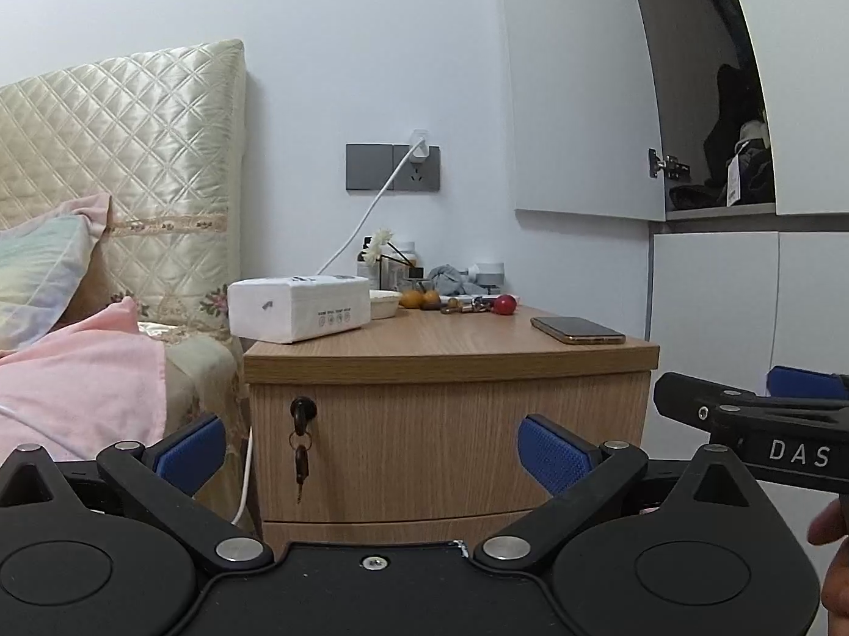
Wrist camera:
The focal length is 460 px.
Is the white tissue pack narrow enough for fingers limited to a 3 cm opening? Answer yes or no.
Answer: No.
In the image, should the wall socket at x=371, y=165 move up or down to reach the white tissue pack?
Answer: Down.
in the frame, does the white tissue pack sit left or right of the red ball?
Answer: Left.
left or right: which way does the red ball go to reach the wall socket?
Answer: Left.
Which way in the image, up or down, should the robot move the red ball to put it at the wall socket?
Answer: Up.
